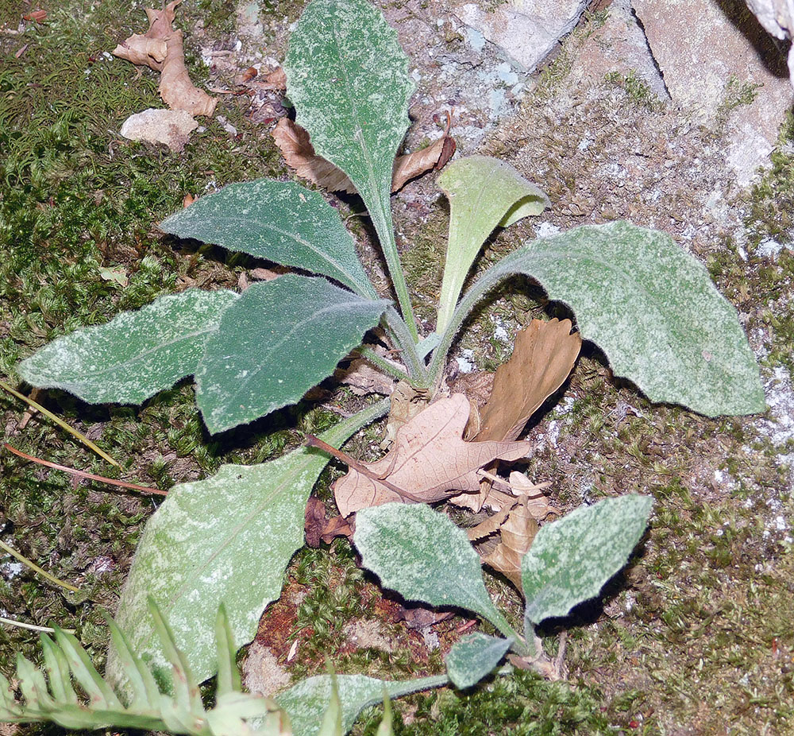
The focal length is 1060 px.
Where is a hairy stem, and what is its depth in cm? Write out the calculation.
Position in the image: (395, 264)
Edge pixels: (380, 203), (415, 343)
Span in the image = √((415 - 380)² + (343 - 203)²) = 144 px
True span ≈ 4.6 cm
Depth = focal length · true span / span in the image = 1060 · 4.6 / 144 = 33.9 cm
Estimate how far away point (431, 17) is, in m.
0.397
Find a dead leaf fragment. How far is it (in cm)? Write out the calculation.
Position in the image: (425, 460)
Edge pixels: (337, 498), (527, 443)
Span in the image = √((527 - 337)² + (498 - 443)²) = 198 px
True span ≈ 5.9 cm
Depth = focal length · true span / span in the image = 1060 · 5.9 / 198 = 31.6 cm
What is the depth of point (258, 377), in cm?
27.6
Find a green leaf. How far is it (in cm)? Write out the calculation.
Position in the image: (640, 314)
Edge pixels: (523, 247), (761, 388)
Span in the image = √((761 - 523)² + (388 - 247)²) = 277 px
True span ≈ 7.7 cm
Depth = focal length · true span / span in the image = 1060 · 7.7 / 277 = 29.5 cm
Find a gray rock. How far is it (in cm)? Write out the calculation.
Position in the image: (160, 127)
Edge pixels: (121, 125), (198, 126)
Span in the image = √((198 - 121)² + (126 - 125)²) = 77 px
True span ≈ 2.8 cm
Depth = focal length · true span / span in the image = 1060 · 2.8 / 77 = 38.5 cm
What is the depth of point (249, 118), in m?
0.391
